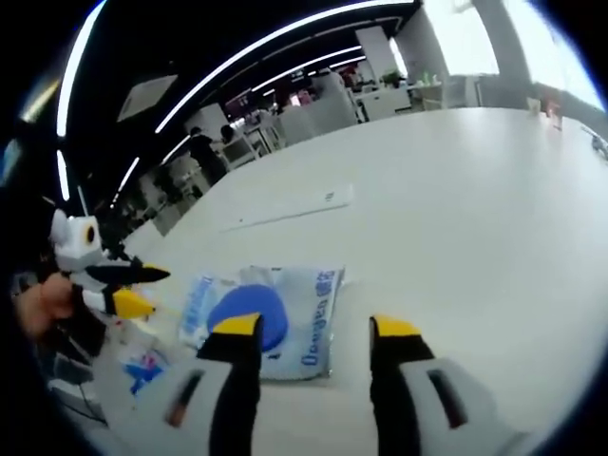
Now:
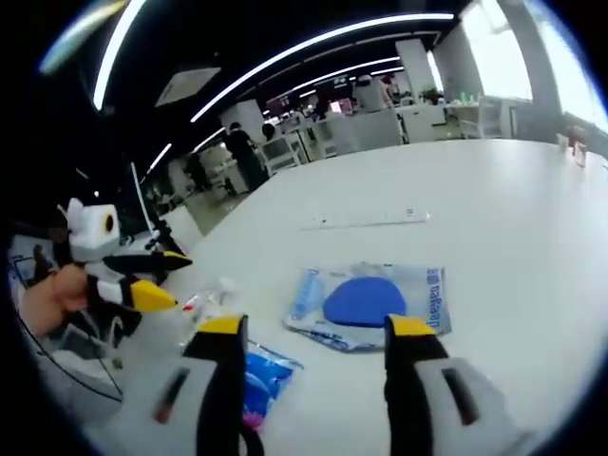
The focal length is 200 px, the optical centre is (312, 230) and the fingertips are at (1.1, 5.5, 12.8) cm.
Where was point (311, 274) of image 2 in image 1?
[204, 283]
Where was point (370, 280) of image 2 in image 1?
[253, 289]
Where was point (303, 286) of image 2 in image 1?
[192, 297]
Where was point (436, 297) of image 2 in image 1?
[321, 318]
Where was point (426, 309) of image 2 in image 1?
[307, 332]
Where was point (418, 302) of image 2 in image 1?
[300, 321]
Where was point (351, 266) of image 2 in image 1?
[240, 272]
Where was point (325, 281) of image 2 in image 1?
[216, 291]
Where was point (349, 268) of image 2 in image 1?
[238, 274]
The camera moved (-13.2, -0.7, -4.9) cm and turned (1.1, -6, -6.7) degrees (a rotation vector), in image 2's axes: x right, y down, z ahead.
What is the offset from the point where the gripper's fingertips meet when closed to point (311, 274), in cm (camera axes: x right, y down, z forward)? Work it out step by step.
Match in image 1: (204, 283)
Lens distortion: too large to triangulate
Depth ≈ 30.7 cm
Right of the camera = (x − centre x) × depth ÷ focal length = (311 − 312) × 30.7 ÷ 200 = -0.2 cm
Down from the camera = (y − centre y) × depth ÷ focal length = (274 − 230) × 30.7 ÷ 200 = 6.8 cm
Offset = (right, down, depth) − fingertips = (-0.2, 6.8, 30.7) − (1.1, 5.5, 12.8) = (-1.3, 1.3, 17.9) cm
Between the fingers? no
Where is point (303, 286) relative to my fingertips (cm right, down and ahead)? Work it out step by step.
Match in image 1: (192, 297)
Lens distortion: too large to triangulate
Depth ≈ 29.1 cm
Right of the camera ≈ -1.3 cm
Down from the camera ≈ 8.3 cm
Offset = (right, down, depth) − fingertips = (-1.3, 8.3, 29.1) − (1.1, 5.5, 12.8) = (-2.4, 2.8, 16.3) cm
Between the fingers? no
